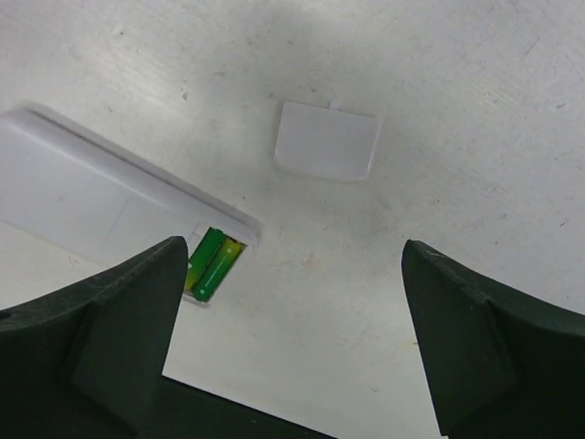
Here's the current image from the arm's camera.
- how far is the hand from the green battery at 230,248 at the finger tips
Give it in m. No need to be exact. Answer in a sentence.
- I'd put it at 0.07 meters.
